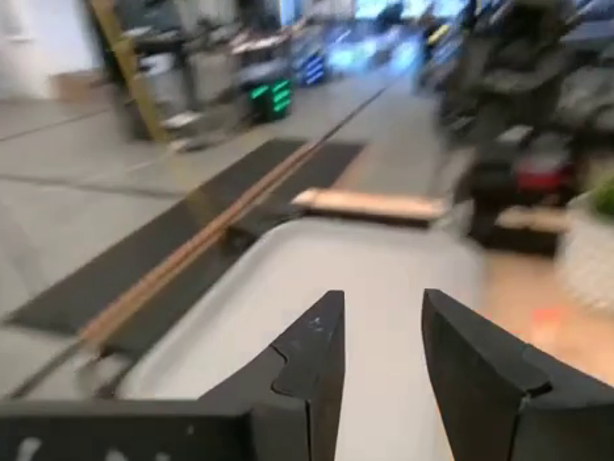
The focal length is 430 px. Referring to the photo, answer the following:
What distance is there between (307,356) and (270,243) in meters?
0.66

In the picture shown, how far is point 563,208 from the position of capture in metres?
0.77

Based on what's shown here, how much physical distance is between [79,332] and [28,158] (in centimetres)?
280.0

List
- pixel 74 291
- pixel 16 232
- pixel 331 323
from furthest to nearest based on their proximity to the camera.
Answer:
pixel 16 232 → pixel 74 291 → pixel 331 323

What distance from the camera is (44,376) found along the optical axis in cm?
158.8

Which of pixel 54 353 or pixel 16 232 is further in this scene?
pixel 16 232

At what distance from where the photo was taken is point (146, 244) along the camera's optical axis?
2.40m

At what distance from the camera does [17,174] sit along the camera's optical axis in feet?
11.64

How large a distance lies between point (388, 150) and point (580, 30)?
8.219 feet

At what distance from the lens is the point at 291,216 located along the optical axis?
0.81 meters

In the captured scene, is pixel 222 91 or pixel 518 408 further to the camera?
pixel 222 91

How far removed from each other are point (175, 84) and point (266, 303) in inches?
167.90

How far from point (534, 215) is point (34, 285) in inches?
86.73

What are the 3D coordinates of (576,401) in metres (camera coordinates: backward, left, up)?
(-0.050, -0.034, -0.021)

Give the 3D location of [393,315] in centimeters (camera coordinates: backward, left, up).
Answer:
(-55.8, -11.6, -11.3)

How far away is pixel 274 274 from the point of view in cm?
66.9

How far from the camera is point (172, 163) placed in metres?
3.62

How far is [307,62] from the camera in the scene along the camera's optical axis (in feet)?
17.31

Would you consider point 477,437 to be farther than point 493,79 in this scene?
No

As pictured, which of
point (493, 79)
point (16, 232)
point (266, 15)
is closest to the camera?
point (493, 79)

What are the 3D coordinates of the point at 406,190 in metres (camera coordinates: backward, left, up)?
(-2.807, -0.673, 0.269)

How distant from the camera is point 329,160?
11.272ft

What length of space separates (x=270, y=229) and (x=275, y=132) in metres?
3.72
